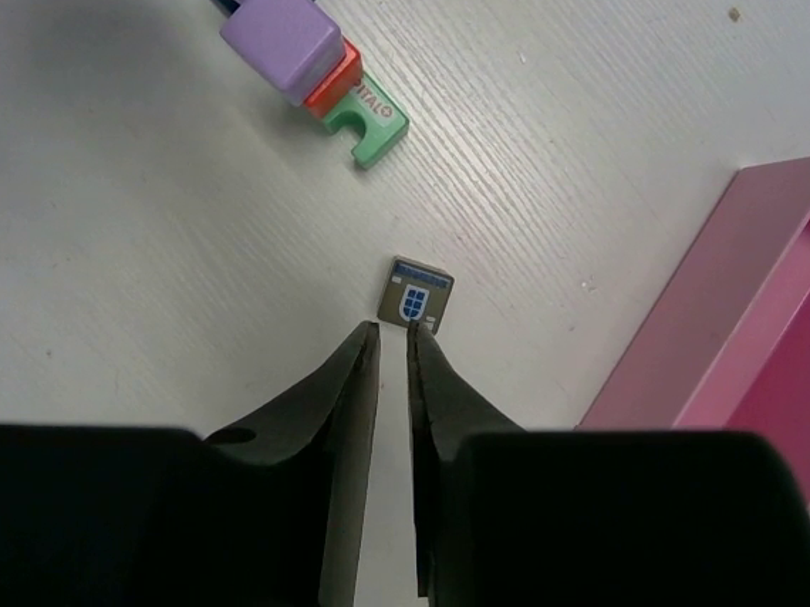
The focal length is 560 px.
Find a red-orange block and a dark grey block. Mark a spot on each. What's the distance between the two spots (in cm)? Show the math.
Red-orange block: at (334, 78), depth ≈ 21.7 cm
Dark grey block: at (421, 293), depth ≈ 25.8 cm
Offset across the image ≈ 9.2 cm
Depth offset = 25.8 − 21.7 = 4.1 cm
Straight-line distance = √(offset across the image² + depth offset²) = √(9.2² + 4.1²) = 10.1 cm
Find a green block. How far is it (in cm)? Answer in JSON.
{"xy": [368, 127], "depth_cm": 25.0}
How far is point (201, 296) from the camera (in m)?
0.283
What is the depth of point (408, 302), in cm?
25.9
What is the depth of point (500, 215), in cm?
28.6
